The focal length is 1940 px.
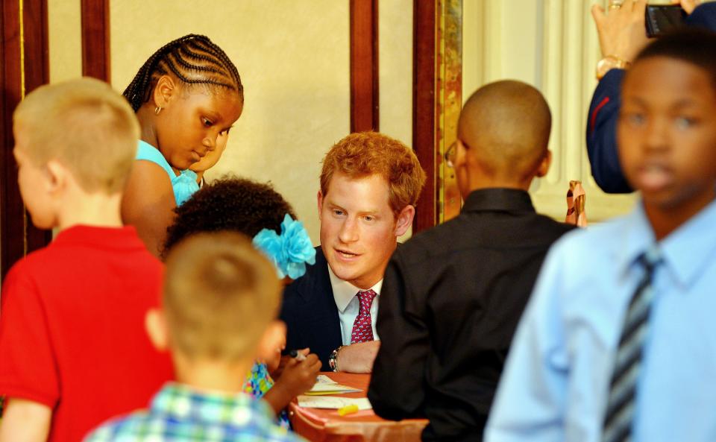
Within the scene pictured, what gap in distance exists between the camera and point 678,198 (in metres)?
2.84

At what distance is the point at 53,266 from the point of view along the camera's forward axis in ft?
11.4

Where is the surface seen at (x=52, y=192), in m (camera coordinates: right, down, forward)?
(-0.57, -0.05, 3.61)

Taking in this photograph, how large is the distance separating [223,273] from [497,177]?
1326 mm

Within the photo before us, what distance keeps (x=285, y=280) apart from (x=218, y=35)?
353 centimetres

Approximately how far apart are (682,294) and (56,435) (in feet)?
4.17

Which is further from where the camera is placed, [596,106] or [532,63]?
[532,63]

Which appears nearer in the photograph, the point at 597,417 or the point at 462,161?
the point at 597,417

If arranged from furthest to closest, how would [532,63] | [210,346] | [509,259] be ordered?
[532,63], [509,259], [210,346]

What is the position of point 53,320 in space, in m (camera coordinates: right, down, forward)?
(-0.54, 0.18, 3.44)

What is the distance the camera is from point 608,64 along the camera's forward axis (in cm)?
427

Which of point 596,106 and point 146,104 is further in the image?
point 146,104

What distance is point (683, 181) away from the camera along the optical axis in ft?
9.24

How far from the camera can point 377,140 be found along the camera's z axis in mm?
6176

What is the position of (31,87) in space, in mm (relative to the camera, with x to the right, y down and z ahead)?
(-1362, -557, 8078)

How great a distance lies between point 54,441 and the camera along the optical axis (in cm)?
348

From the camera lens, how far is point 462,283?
3951 mm

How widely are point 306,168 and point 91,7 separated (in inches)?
49.4

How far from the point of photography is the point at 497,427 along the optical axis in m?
3.03

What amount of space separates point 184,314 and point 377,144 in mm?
3396

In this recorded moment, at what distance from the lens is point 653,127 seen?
111 inches

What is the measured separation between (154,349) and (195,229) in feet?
4.40

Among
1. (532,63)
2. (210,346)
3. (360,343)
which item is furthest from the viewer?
(532,63)
